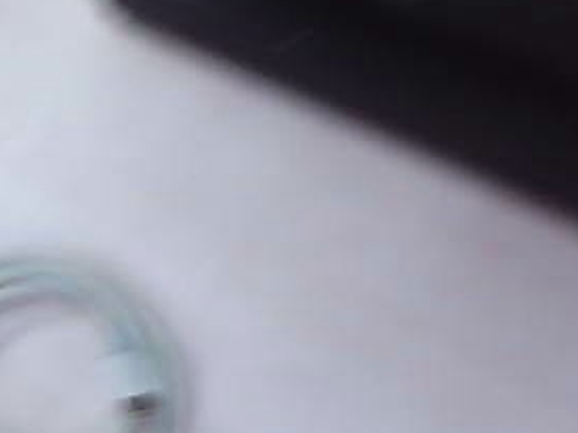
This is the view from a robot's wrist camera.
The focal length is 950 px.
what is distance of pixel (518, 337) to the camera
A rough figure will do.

Roughly 0.22 meters from the viewpoint.

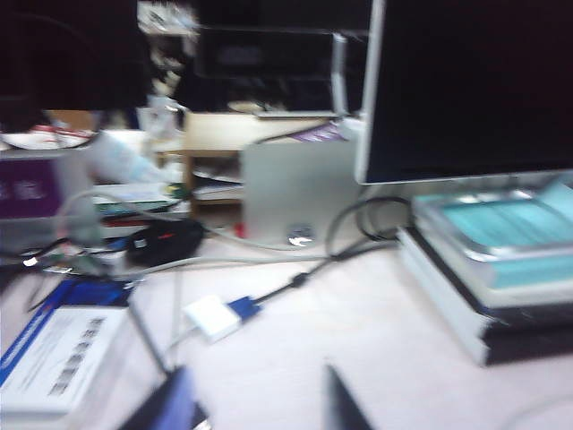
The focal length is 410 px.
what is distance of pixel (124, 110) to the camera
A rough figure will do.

Roughly 0.60 meters from the viewpoint.

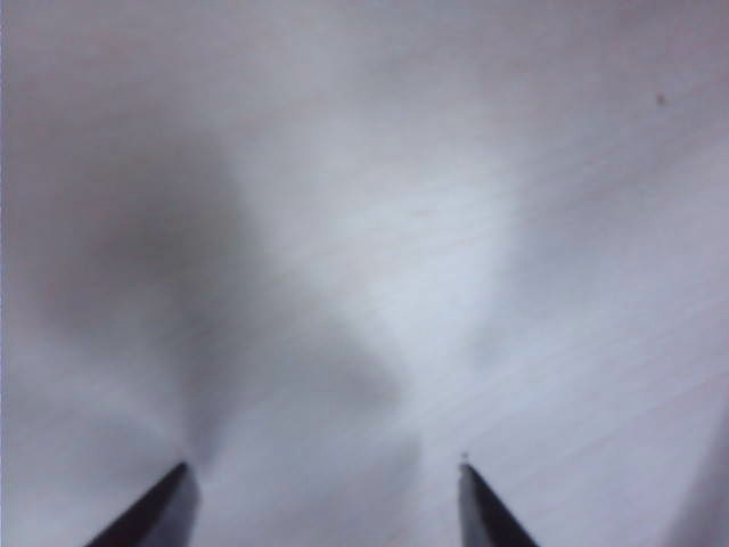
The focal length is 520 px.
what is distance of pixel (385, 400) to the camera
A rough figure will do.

Roughly 0.12 meters from the viewpoint.

